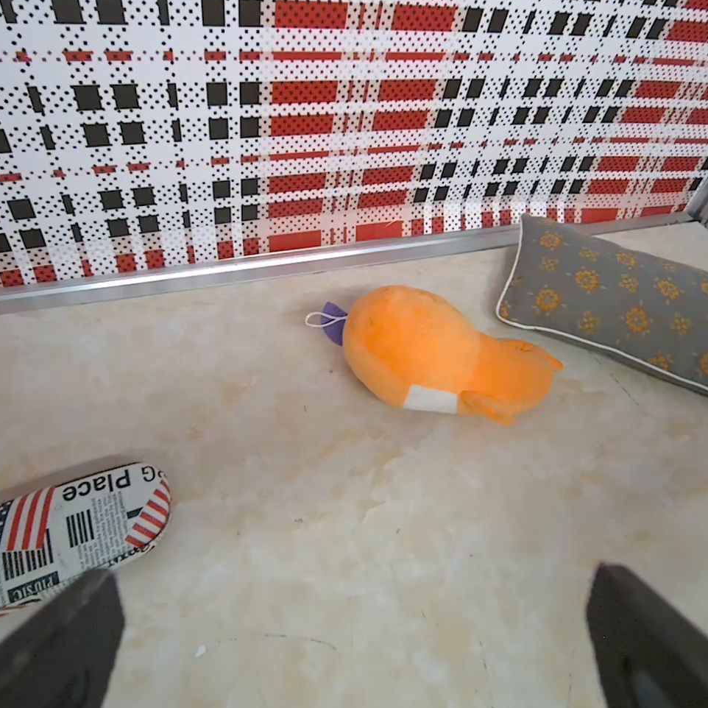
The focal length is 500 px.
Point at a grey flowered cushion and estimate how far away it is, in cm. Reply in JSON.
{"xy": [685, 324], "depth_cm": 51.9}
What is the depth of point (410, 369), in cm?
40.1
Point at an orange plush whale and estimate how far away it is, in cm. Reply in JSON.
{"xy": [420, 358], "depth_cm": 40.2}
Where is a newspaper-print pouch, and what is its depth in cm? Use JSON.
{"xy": [3, 558], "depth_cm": 30.6}
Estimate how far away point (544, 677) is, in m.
0.335
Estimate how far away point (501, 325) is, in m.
0.553
